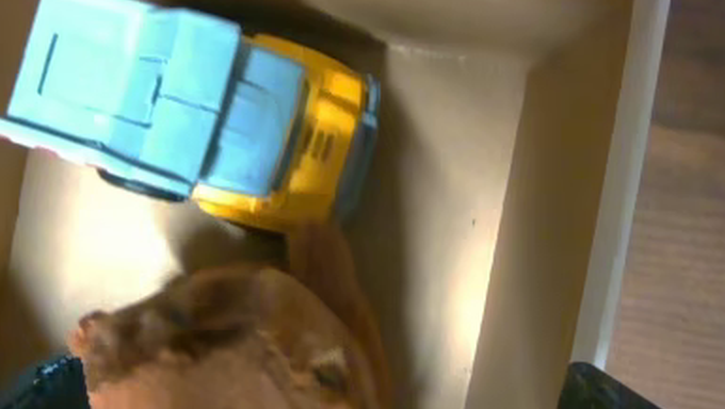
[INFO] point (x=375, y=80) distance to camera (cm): 21.5
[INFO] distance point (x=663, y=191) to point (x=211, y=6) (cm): 17.1
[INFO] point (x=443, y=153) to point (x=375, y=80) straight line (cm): 3.6
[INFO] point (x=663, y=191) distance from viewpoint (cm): 22.4
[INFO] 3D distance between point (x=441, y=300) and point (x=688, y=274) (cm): 8.7
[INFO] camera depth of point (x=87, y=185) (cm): 22.5
